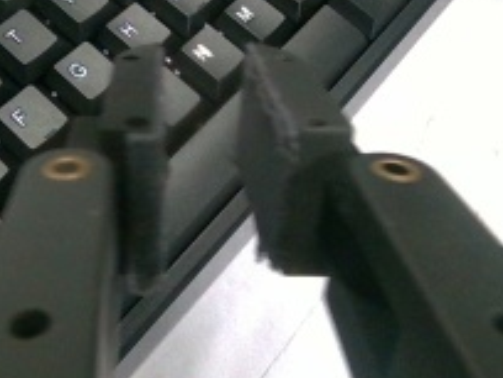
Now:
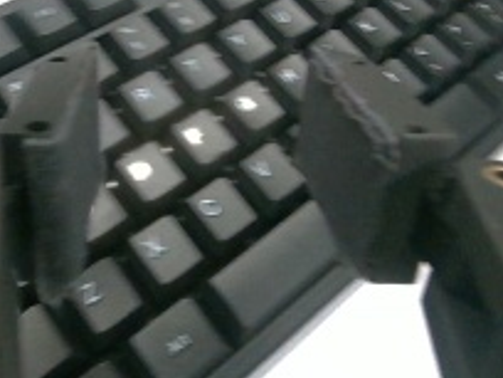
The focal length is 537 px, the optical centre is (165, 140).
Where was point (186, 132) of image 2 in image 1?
[11, 116]
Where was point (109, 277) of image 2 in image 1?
out of view
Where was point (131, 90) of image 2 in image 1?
out of view
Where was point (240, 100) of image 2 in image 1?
[73, 67]
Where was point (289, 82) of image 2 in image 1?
[130, 38]
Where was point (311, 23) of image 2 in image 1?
out of view
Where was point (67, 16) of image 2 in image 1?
out of view
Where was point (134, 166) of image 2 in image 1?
out of view
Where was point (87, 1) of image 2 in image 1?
out of view
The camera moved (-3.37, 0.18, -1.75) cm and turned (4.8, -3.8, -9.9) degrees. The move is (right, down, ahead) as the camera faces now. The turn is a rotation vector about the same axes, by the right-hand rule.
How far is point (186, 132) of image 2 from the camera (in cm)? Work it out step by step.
In image 1: (11, 116)
Lens distortion: small
With the camera's turn undone = (11, 116) rotated by (-4.8, 3.8, 9.9) degrees = (51, 138)
Disparity in x = 51 - 186 = -135 px
Pixels from centre = 51 - 165 = -114 px
Depth = (focal length * move right - pixels from centre * move ahead) / disparity = (537 * (-3.37) - (-114) * (-1.75)) / (-135) = (-1809.69 - 199.5) / (-135) = -2009.19 / (-135) = 14.9 cm
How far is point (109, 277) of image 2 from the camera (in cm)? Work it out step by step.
In image 1: out of view, so can't triangulate
Depth by eye ~ 12.8 cm
